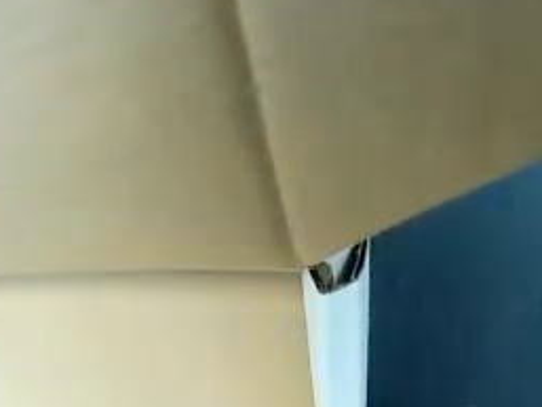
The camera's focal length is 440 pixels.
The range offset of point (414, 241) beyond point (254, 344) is 4.3 cm.
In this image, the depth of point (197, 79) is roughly 7.1 cm.
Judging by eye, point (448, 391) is 12.4 cm from the camera.
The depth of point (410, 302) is 13.6 cm.
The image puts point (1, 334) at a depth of 12.6 cm.
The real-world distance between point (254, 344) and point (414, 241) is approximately 7.0 cm.
